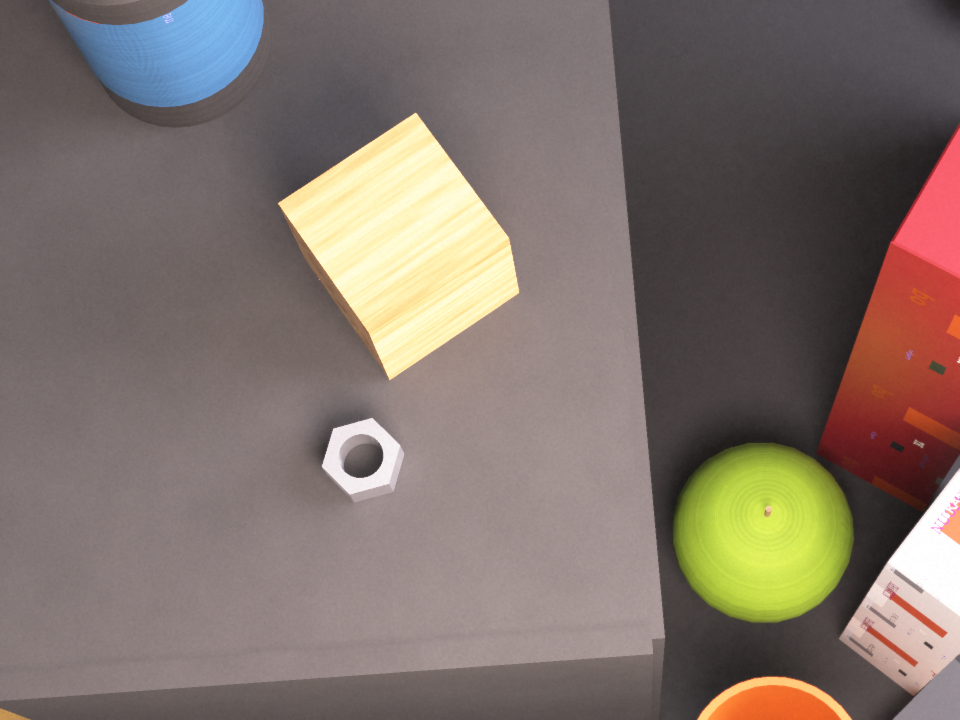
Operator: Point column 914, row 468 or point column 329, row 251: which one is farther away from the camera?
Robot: Point column 914, row 468.
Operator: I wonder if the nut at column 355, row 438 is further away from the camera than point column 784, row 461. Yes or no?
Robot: No.
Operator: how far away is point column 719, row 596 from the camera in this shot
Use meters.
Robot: ~0.80 meters.
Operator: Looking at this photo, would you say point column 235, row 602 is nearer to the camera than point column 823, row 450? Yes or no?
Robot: Yes.
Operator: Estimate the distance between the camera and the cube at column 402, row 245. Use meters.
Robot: ~0.51 meters.
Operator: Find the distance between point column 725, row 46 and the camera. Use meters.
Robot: ~0.92 meters.
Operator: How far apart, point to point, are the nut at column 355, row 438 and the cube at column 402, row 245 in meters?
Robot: ~0.06 meters.
